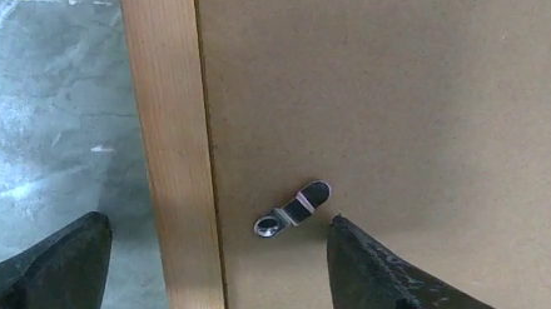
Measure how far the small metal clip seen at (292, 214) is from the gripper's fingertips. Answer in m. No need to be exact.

It's 0.02 metres.

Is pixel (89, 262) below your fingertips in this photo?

Yes.

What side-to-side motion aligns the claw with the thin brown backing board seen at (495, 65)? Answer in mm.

Should be 71 millimetres to the right.

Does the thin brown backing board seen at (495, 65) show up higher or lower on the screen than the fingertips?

In the photo, the thin brown backing board seen at (495, 65) appears higher than the fingertips.

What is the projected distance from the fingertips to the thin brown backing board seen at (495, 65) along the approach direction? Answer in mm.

About 25 millimetres, forward only.

